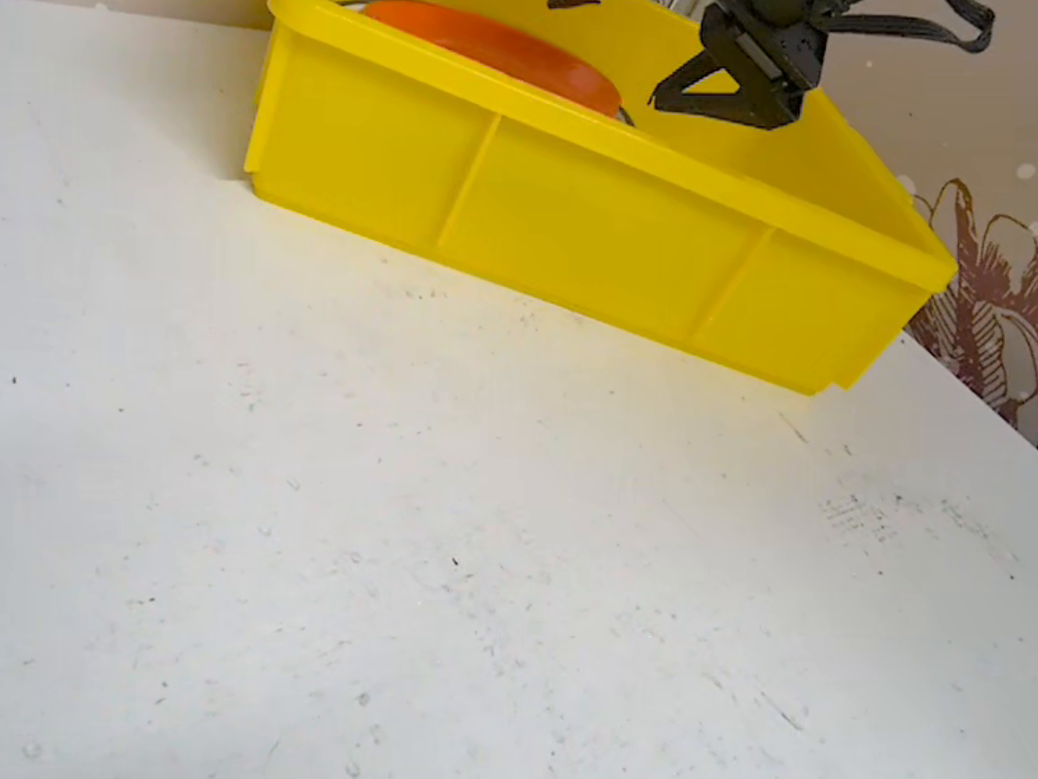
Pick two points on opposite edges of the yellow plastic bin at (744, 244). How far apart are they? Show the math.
Physical size ≈ 34.8 cm
Edges: (275, 16), (920, 305)
Apparent size = sqrt((920 - 275)^2 + (305 - 16)^2) = 707 px
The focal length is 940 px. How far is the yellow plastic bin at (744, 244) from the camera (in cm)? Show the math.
Distance = focal length * physical size / apparent size = 940 * 34.8 / 707 = 46.3 cm
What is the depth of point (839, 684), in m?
0.370
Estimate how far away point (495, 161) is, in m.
0.433
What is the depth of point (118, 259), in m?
0.379
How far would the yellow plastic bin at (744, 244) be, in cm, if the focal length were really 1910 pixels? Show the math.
Distance = focal length * physical size / apparent size = 1910 * 34.8 / 707 = 94.0 cm
